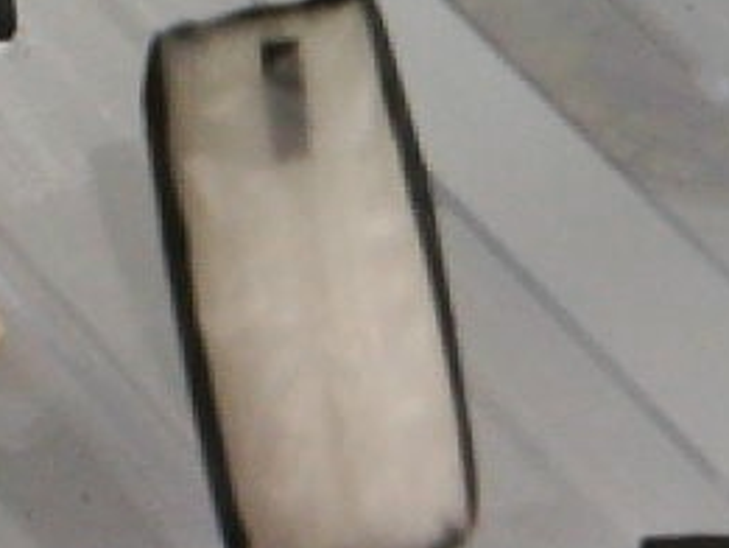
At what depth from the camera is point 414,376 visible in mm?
128

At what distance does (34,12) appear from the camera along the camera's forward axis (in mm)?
298

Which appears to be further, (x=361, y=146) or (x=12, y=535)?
(x=12, y=535)

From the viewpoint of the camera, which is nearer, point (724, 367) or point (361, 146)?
point (361, 146)

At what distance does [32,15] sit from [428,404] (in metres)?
0.200

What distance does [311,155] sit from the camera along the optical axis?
0.431ft

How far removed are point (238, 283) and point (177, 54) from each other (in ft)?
0.081

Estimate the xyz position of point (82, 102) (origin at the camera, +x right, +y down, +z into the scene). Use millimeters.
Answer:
(-61, -37, 293)

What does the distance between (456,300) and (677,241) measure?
4.7 centimetres

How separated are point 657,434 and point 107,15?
0.146 meters

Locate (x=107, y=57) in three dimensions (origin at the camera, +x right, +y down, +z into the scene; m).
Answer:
(-0.056, -0.047, 0.296)

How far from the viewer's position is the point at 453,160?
0.293 metres

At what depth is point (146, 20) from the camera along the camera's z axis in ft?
0.979

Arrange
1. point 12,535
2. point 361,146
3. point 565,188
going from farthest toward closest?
point 565,188
point 12,535
point 361,146

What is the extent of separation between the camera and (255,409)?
128mm

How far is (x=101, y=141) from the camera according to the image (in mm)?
291

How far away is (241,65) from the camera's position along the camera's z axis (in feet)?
0.441

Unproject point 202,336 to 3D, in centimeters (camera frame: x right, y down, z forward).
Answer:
(-1.5, 0.6, 12.9)

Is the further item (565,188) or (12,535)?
(565,188)

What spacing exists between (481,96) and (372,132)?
168 mm

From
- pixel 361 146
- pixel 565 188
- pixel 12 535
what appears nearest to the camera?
pixel 361 146

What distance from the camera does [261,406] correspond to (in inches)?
5.02
